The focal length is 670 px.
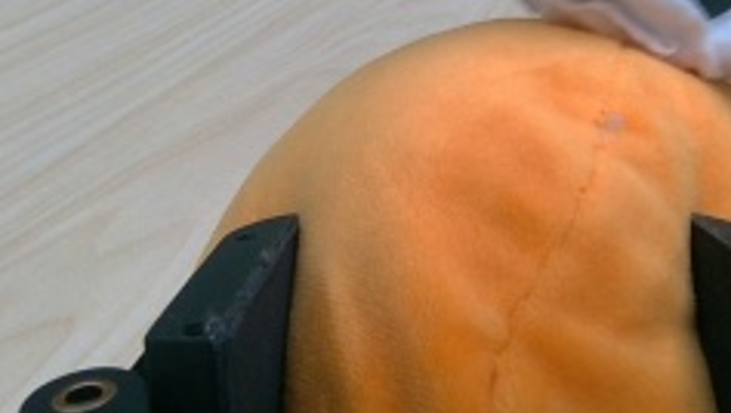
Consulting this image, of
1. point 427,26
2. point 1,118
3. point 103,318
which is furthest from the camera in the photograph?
point 427,26

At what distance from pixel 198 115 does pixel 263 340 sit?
172 mm

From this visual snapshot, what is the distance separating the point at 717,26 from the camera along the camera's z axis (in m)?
0.103

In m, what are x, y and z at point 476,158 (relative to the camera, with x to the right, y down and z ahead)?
(0.015, -0.006, 0.086)

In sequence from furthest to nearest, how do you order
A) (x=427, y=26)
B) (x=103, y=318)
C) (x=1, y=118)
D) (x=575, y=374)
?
(x=427, y=26)
(x=1, y=118)
(x=103, y=318)
(x=575, y=374)

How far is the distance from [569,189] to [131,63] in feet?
0.702

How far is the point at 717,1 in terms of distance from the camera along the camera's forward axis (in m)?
0.102

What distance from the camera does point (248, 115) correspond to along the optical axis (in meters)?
0.238

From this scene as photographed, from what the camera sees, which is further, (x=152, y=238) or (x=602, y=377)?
(x=152, y=238)

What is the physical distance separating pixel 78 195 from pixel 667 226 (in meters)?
0.183

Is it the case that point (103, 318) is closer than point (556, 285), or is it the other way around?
point (556, 285)

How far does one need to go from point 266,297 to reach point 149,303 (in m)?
0.118

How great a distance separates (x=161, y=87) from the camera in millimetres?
249

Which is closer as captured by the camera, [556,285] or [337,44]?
[556,285]

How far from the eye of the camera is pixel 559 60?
0.091 meters

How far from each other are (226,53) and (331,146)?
0.587ft

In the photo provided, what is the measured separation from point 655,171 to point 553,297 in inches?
0.89

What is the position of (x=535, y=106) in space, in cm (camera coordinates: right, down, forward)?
(2.3, -1.3, 8.7)

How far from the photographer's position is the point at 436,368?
0.080 m

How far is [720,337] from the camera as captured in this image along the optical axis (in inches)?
3.18

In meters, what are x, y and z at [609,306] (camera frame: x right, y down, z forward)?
(0.031, 0.013, 0.081)

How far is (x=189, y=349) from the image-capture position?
6.8cm

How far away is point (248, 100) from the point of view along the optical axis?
24.3 cm
